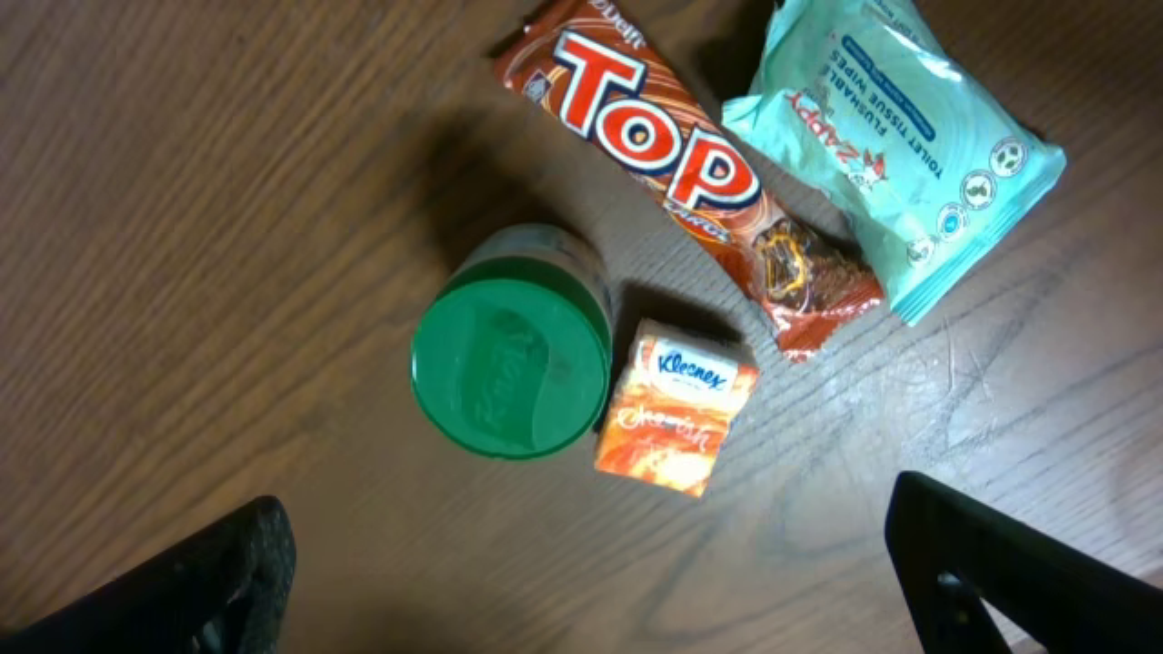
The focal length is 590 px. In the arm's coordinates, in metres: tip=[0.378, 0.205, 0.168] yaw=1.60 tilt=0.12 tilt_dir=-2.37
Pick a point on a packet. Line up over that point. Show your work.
Packet: at (865, 111)
Where the gripper would land: (603, 334)
Error right in the picture: about 0.085 m
Error up in the picture: about 0.067 m
Picture right, in the arm's axes = (cos(yaw), sin(yaw)) = (cos(1.60), sin(1.60)) = (-0.029, 1.000)
Picture up, in the arm's axes = (-sin(yaw), cos(yaw)) = (-1.000, -0.029)
Move = error right * picture right + error up * picture up = 0.085 * (-0.029, 1.000) + 0.067 * (-1.000, -0.029) = (-0.069, 0.083) m
New position = tip + move = (0.378, 0.205) + (-0.069, 0.083) = (0.309, 0.288) m
Length of the move = sqrt((-0.069)^2 + 0.083^2) = 0.108 m
Lined up already (within 0.02 m)? 0.108 >= 0.02, so no
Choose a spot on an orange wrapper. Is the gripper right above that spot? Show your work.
Orange wrapper: at (687, 380)
Where the gripper would land: (603, 334)
Error right in the picture: about 0.033 m
Error up in the picture: about -0.038 m
Picture right, in the arm's axes = (cos(yaw), sin(yaw)) = (cos(1.60), sin(1.60)) = (-0.029, 1.000)
Picture up, in the arm's axes = (-sin(yaw), cos(yaw)) = (-1.000, -0.029)
Move = error right * picture right + error up * picture up = 0.033 * (-0.029, 1.000) + (-0.038) * (-1.000, -0.029) = (0.037, 0.034) m
New position = tip + move = (0.378, 0.205) + (0.037, 0.034) = (0.415, 0.239) m
Length of the move = sqrt(0.037^2 + 0.034^2) = 0.050 m
Lined up (within 0.02 m)? 0.050 >= 0.02, so no
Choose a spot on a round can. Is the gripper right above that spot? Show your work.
Round can: at (511, 342)
Where the gripper would land: (603, 334)
Error right in the picture: about -0.029 m
Error up in the picture: about -0.003 m
Picture right, in the arm's axes = (cos(yaw), sin(yaw)) = (cos(1.60), sin(1.60)) = (-0.029, 1.000)
Picture up, in the arm's axes = (-sin(yaw), cos(yaw)) = (-1.000, -0.029)
Move = error right * picture right + error up * picture up = -0.029 * (-0.029, 1.000) + (-0.003) * (-1.000, -0.029) = (0.004, -0.029) m
New position = tip + move = (0.378, 0.205) + (0.004, -0.029) = (0.382, 0.176) m
Length of the move = sqrt(0.004^2 + (-0.029)^2) = 0.029 m
Lined up (within 0.02 m)? 0.029 >= 0.02, so no
